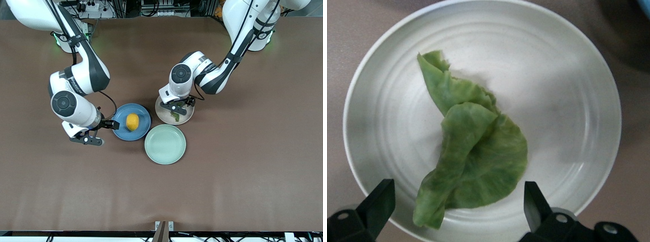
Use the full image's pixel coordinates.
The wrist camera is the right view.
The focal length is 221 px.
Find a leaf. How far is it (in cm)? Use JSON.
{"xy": [458, 197], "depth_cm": 18.3}
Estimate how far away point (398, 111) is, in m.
0.169
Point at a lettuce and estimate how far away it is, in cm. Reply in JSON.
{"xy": [471, 151], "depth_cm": 16.4}
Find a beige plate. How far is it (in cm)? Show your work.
Location: (563, 95)
Edges: (343, 118), (621, 118)
Size in pixels = 621 - 343 = 278 px
Actual size ≈ 19.3 cm
Depth = focal length × actual size / size in pixels = 221 × 19.3 / 278 = 15.3 cm
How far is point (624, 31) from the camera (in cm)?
15.9
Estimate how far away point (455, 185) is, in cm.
17.1
